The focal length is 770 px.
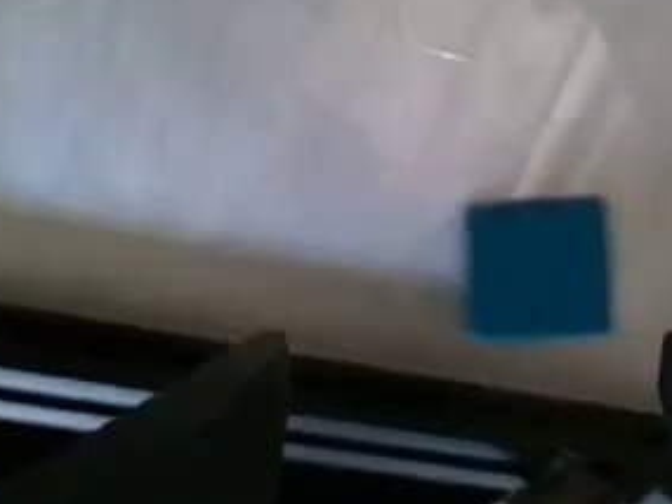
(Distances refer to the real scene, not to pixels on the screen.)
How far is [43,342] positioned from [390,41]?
113mm

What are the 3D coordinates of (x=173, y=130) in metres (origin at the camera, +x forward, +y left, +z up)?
(0.154, 0.031, 0.024)

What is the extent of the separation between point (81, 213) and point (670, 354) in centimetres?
12.5

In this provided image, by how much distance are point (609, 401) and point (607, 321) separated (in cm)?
6.1

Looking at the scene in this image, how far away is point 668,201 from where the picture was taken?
0.519 ft

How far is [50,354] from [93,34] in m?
0.084

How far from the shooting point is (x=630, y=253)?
170 millimetres

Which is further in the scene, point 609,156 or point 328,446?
point 328,446

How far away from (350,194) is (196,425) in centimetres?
9.3

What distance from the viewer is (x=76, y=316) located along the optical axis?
195 millimetres

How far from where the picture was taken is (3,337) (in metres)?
0.189

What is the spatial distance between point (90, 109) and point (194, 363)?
0.236ft

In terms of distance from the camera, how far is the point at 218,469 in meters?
0.070

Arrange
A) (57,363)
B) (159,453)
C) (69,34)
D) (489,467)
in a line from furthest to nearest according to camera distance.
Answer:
(489,467) → (57,363) → (69,34) → (159,453)

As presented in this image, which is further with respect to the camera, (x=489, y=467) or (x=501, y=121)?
(x=489, y=467)

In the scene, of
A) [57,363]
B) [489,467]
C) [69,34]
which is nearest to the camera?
[69,34]

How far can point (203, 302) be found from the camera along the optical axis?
7.42 inches

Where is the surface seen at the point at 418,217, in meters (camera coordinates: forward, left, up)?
(0.165, -0.018, 0.007)

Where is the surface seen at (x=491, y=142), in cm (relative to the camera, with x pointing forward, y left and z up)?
(15.1, -3.1, 2.2)

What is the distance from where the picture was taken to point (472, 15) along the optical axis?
5.20 inches

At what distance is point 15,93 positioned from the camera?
0.492 ft

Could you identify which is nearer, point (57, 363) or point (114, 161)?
point (114, 161)

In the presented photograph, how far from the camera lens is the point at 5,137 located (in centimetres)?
15.8
